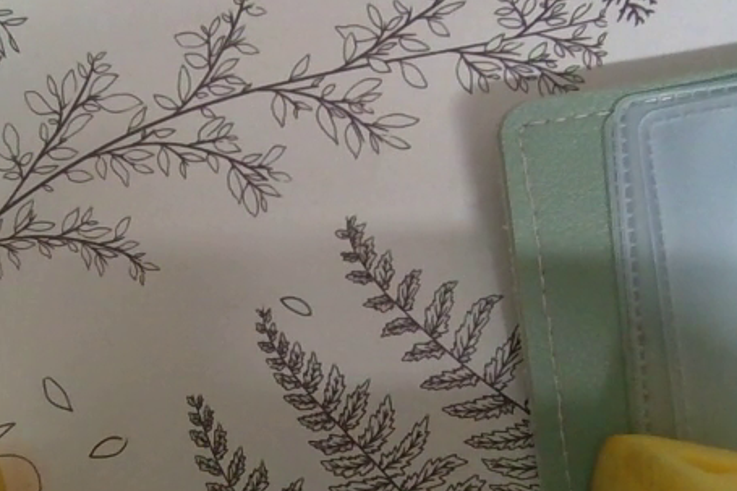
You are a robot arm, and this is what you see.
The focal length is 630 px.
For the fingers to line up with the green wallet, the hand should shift 1.5 inches right.
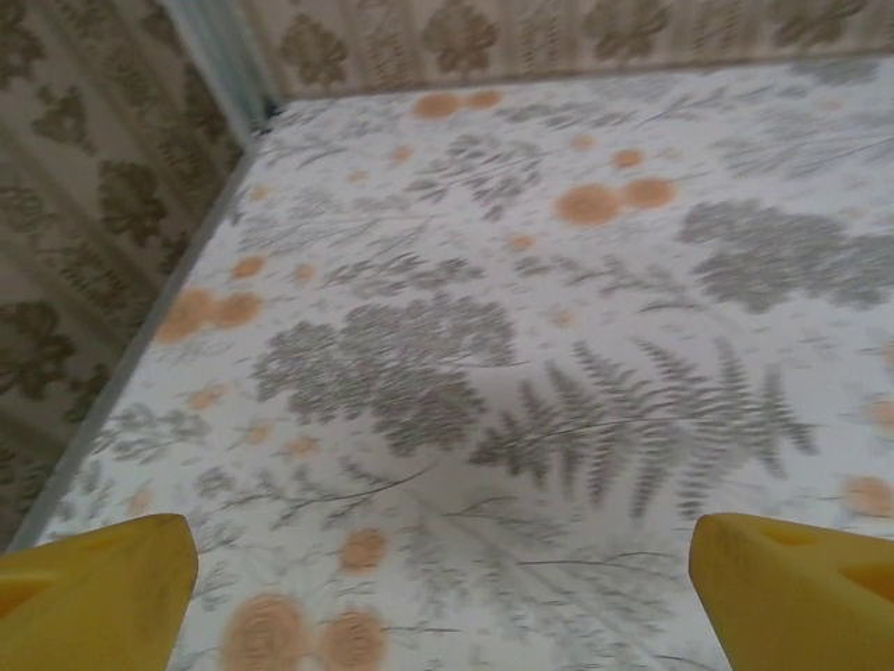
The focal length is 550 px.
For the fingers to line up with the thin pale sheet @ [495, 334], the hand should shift 0.9 inches right.
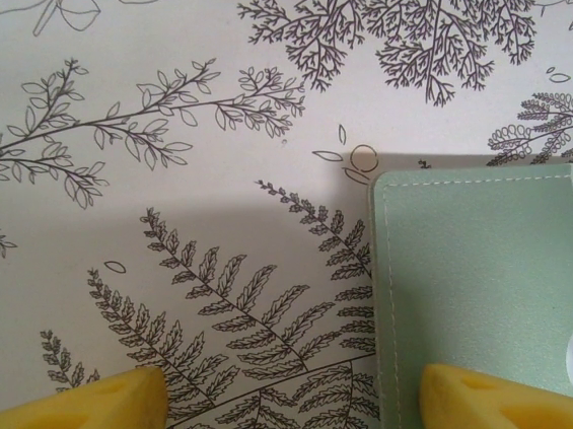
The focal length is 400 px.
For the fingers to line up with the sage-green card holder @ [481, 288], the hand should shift 1.8 inches right.
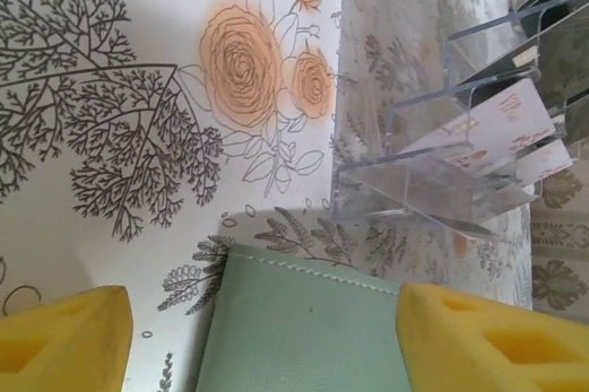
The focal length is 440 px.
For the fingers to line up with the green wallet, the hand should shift 0.4 inches right.
